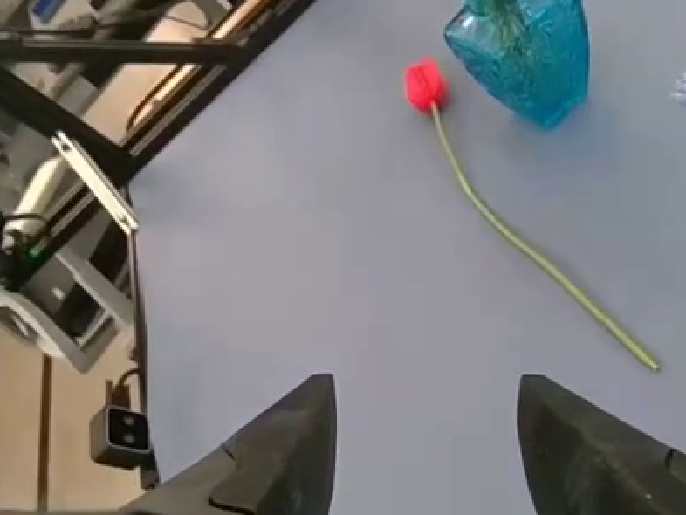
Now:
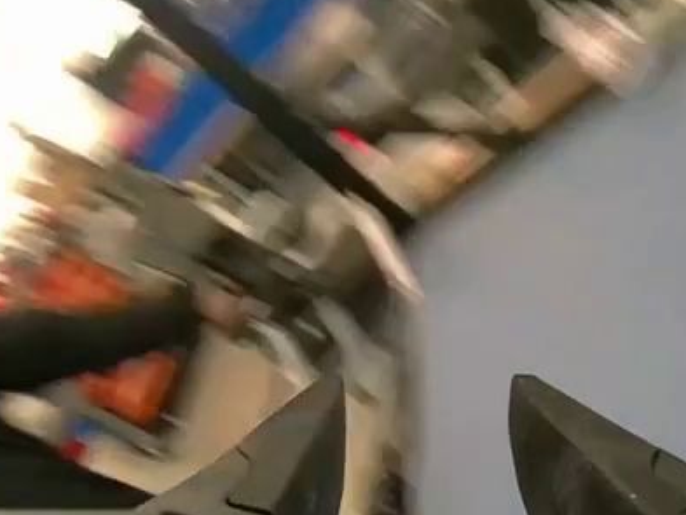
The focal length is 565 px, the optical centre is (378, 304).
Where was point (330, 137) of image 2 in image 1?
[7, 69]
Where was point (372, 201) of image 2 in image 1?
[82, 140]
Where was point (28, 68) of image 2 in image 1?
out of view
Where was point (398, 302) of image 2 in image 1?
[125, 248]
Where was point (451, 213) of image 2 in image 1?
[170, 148]
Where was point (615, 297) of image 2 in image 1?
[314, 208]
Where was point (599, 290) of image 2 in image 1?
[302, 204]
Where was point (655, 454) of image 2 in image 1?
on the gripper
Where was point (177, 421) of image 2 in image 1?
out of view
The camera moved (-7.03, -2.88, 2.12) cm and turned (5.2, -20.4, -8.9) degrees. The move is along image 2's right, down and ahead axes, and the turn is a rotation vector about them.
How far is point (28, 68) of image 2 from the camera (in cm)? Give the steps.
Same point in image 1: out of view, so can't triangulate
Depth by eye ≈ 334.5 cm
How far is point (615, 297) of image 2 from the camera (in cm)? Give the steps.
Same point in image 1: (314, 208)
Lens distortion: small
Corrected for the turn = (314, 208) rotated by (-5.2, 20.4, 8.9) degrees = (529, 266)
Shift in x = 529 − 615 = -86 px
Pixels from centre = 529 − 378 = 151 px
Depth = (focal length × move right − pixels from centre × move ahead) / shift = (565 × (-7.03) − 151 × 2.12) / (-86) = (-3971.95 − 320.12) / (-86) = -4292.07 / (-86) = 49.9 cm
